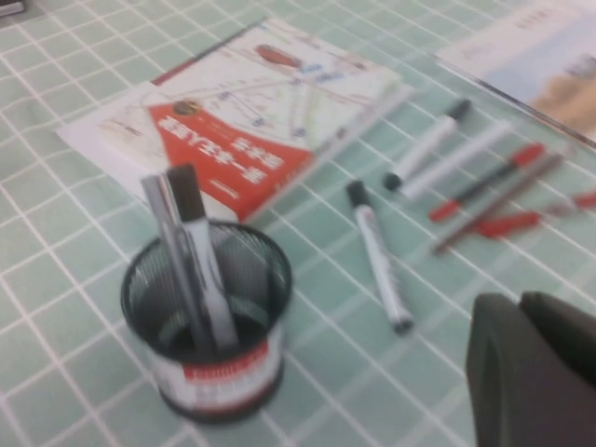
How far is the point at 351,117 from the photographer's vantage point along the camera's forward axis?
52.4 cm

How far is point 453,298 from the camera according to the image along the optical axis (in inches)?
16.48

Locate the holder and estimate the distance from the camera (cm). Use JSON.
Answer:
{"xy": [209, 335], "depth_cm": 33.8}

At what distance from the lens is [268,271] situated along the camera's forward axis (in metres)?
0.324

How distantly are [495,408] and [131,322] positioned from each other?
0.745 ft

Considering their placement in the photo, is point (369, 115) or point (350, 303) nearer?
point (350, 303)

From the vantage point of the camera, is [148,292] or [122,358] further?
[122,358]

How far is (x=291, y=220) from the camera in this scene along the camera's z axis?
1.524 ft

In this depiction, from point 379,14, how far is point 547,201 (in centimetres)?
32.7

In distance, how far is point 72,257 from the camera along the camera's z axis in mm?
422

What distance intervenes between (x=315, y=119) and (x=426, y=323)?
219 millimetres

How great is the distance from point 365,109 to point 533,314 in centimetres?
45.7

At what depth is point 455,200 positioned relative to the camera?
0.482m

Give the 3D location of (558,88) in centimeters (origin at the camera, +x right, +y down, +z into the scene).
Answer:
(28.0, -14.8, 59.5)

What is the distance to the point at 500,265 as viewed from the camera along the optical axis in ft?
1.443

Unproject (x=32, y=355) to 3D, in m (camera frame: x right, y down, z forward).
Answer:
(-0.171, 0.083, 0.376)

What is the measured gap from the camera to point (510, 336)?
0.093 metres

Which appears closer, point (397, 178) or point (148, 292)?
point (148, 292)
